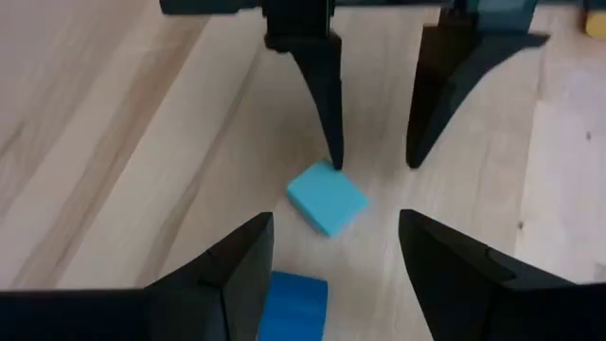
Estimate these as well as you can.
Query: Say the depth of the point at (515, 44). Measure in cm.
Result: The point at (515, 44) sits about 12.0 centimeters away.
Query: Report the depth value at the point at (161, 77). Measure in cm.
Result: I'd estimate 20.3 centimeters.
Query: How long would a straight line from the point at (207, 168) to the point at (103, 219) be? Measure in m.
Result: Around 0.064 meters, point to point.
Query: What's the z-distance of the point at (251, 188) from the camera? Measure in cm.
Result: About 18.4 centimeters.
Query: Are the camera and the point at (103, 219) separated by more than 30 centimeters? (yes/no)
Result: no
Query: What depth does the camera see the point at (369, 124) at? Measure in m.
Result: I'd estimate 0.201 meters.
